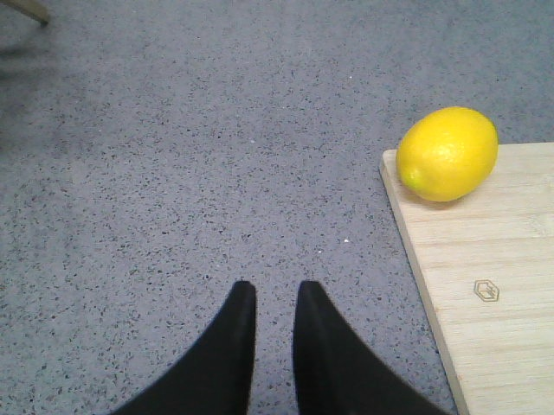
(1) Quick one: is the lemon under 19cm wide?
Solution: yes
